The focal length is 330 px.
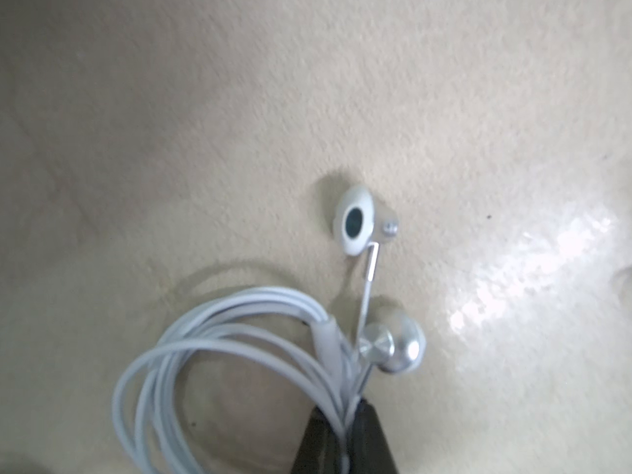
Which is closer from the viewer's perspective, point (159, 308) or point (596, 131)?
point (596, 131)

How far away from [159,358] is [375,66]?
8.7 cm

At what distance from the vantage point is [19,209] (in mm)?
90

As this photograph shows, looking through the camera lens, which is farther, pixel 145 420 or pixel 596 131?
pixel 145 420

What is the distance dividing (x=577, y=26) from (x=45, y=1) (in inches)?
4.63

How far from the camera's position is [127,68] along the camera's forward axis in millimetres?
80

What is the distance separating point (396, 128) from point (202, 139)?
0.149 ft

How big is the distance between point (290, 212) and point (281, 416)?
0.053 meters

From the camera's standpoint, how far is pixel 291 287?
0.085 metres

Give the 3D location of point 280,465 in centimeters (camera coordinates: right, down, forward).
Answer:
(-1.0, 6.1, 9.5)

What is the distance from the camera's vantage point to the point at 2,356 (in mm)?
98

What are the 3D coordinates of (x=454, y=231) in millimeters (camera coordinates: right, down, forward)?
(34, -1, 77)

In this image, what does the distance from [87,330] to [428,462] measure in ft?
0.321

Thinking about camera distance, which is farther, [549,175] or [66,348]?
[66,348]

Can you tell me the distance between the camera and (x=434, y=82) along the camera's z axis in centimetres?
7.2

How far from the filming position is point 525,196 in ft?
0.242

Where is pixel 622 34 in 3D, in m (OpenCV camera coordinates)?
(0.066, -0.041, 0.065)

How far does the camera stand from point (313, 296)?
85 mm

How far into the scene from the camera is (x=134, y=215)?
8.6cm

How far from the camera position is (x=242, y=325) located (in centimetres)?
8.8
